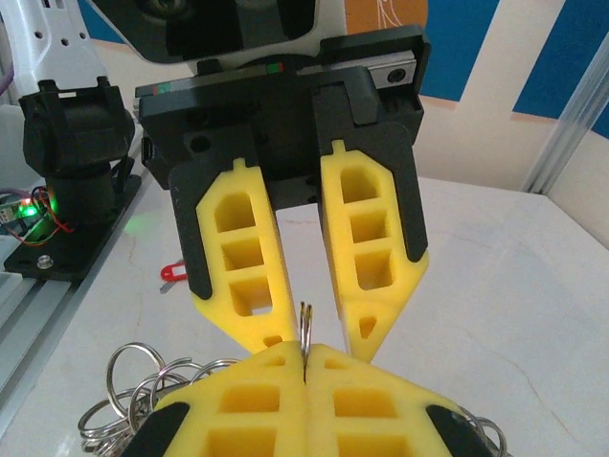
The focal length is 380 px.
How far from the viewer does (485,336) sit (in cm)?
38.6

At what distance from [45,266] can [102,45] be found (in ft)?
1.414

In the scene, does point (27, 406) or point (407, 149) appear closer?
point (407, 149)

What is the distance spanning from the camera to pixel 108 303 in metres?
0.334

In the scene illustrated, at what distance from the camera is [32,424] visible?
9.59 inches

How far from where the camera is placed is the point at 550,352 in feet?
1.264

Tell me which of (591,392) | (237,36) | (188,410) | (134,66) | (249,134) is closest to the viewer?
(188,410)

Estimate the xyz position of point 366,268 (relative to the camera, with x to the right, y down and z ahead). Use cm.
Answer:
(1.8, 1.2, 11.0)

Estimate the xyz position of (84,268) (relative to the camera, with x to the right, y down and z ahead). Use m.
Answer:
(-0.209, 0.038, 0.354)

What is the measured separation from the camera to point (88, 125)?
13.20 inches

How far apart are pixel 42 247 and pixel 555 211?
0.787 m

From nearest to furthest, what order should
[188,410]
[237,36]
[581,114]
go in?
[188,410]
[237,36]
[581,114]

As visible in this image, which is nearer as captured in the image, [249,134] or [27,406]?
[249,134]

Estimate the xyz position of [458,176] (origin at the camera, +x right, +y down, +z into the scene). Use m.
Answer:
(0.319, -0.107, 0.782)

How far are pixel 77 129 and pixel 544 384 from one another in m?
0.485

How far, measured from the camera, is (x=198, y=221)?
0.105 metres

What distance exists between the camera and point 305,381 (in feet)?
0.236

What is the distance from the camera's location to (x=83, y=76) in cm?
33.2

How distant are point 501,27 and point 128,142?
0.614 m

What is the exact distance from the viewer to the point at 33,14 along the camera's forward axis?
301mm

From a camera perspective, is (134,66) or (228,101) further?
(134,66)

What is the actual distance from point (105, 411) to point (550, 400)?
366 mm

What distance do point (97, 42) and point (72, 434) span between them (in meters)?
0.592
